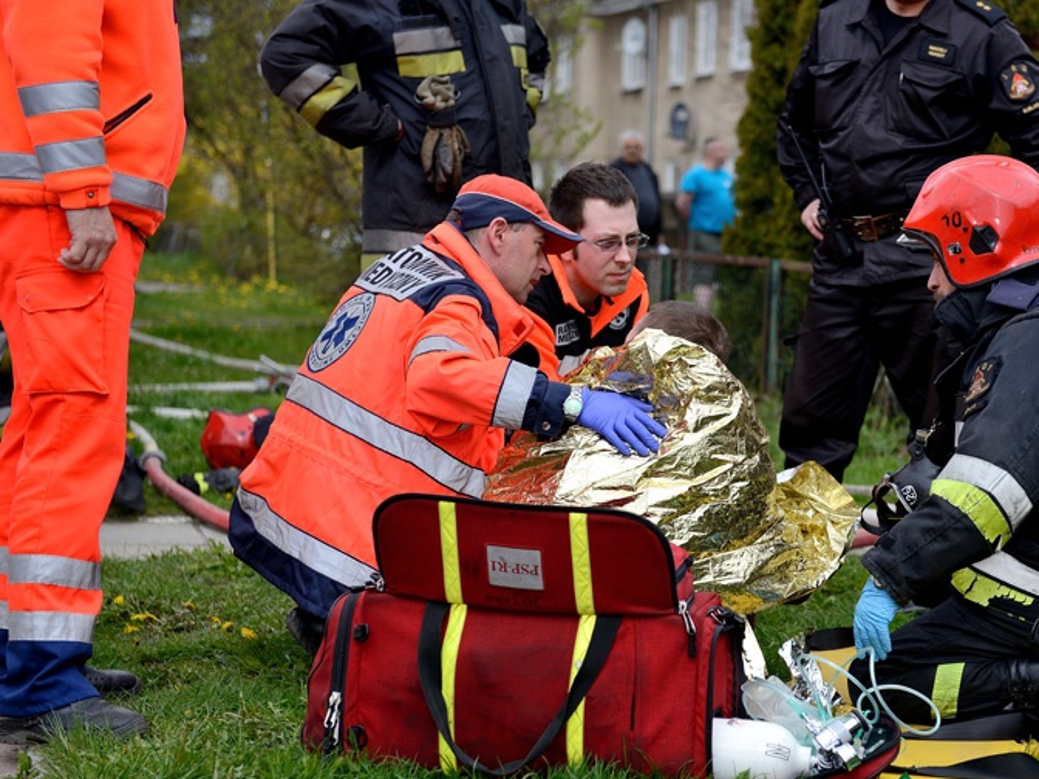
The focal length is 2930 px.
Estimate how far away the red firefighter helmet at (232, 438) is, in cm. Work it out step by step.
Edge pixels: (200, 437), (265, 436)
Real size ≈ 29.6 cm
Apparent size = √((265 − 200)² + (437 − 436)²) = 65 px
Distance = focal length × real size ÷ apparent size = 2930 × 29.6 ÷ 65 = 1334.3 cm
